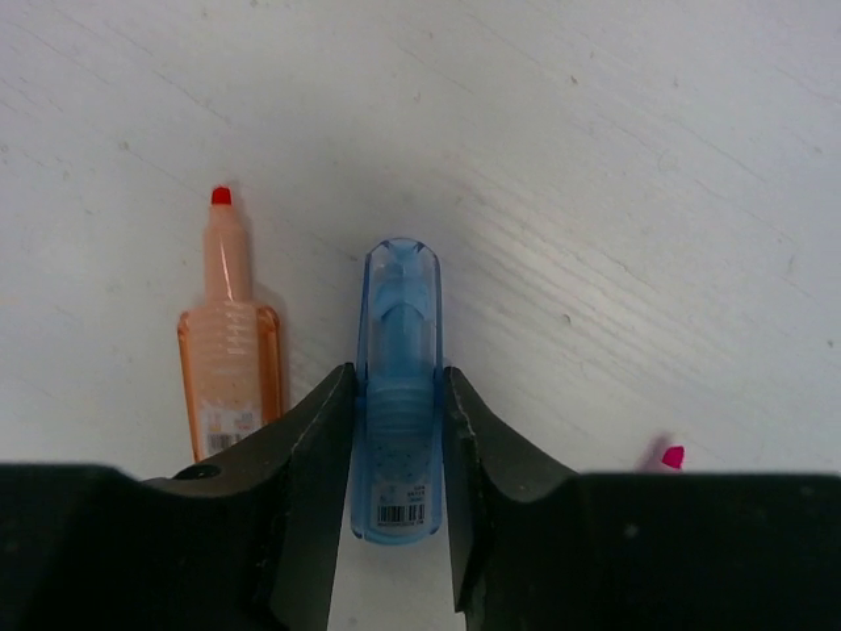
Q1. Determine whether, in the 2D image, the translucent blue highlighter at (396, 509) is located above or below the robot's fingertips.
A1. Below.

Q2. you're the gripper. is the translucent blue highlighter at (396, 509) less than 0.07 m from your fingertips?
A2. Yep.

